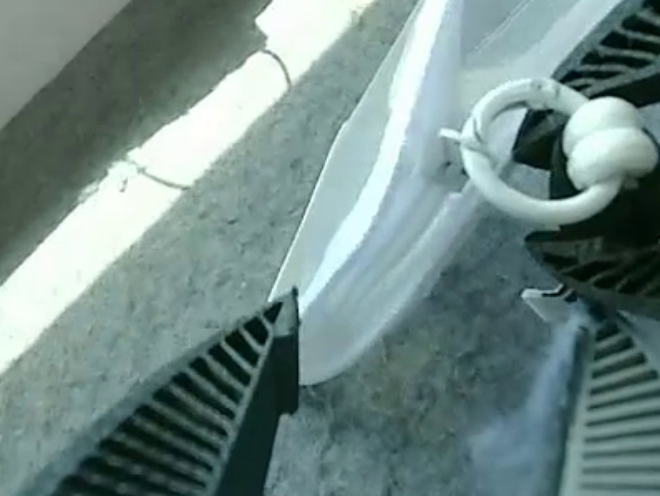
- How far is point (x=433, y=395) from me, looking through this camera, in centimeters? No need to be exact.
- About 28 cm.
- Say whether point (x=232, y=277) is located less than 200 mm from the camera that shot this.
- No.
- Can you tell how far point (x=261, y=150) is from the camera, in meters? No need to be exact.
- About 0.38 m.
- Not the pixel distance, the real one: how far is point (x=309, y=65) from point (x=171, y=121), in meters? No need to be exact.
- About 0.09 m.
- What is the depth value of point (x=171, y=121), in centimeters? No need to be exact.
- About 42 cm.
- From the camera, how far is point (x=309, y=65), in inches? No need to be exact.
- About 16 in.
